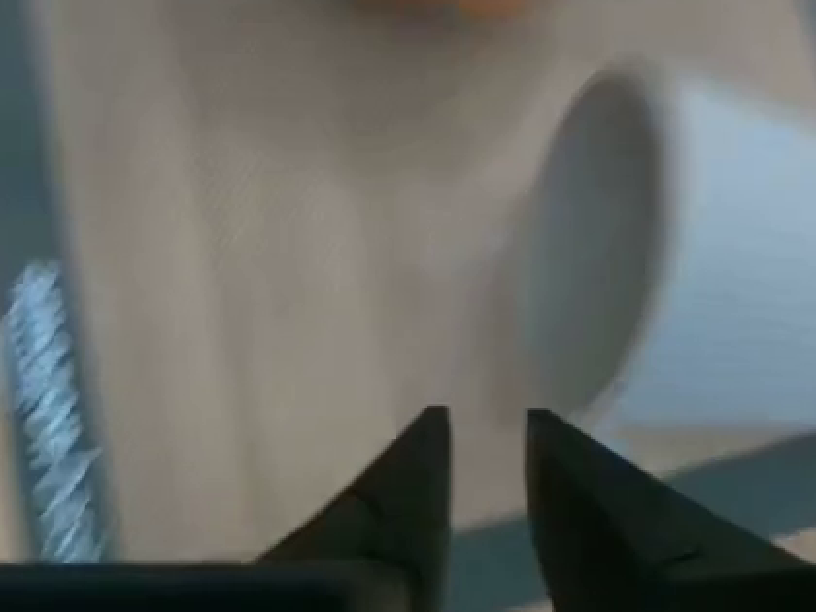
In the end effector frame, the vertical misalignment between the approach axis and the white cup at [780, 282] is 1 in up.
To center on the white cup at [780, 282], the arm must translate right.
